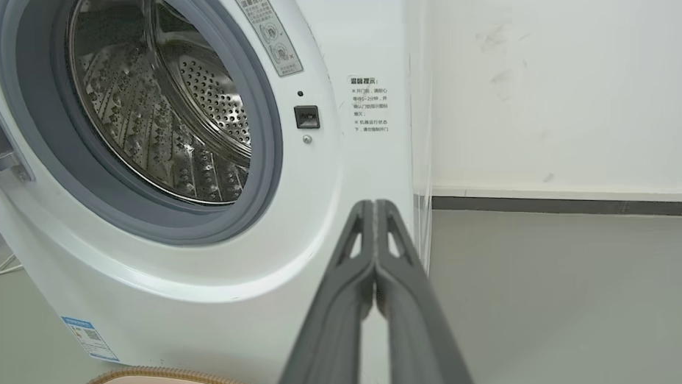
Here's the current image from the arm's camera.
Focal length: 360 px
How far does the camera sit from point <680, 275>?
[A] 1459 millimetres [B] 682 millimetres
[B]
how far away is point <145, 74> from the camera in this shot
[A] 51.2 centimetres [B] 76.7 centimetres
[B]
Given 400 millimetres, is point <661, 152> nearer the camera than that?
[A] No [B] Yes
[A]
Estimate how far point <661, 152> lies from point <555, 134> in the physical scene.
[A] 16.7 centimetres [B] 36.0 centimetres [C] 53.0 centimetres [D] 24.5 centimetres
[D]
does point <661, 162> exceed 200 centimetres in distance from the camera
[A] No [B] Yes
[A]
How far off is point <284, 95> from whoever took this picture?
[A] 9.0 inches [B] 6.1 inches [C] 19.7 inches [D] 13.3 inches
[D]
